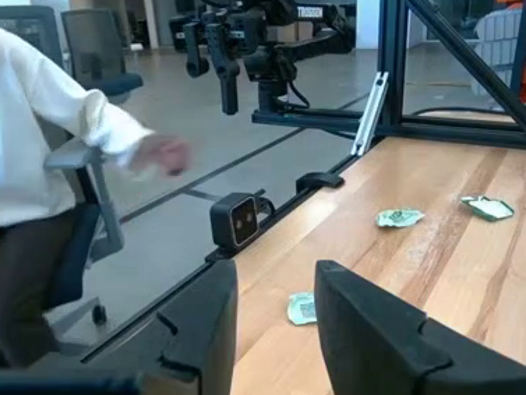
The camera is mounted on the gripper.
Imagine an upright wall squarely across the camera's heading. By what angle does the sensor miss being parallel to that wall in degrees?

24

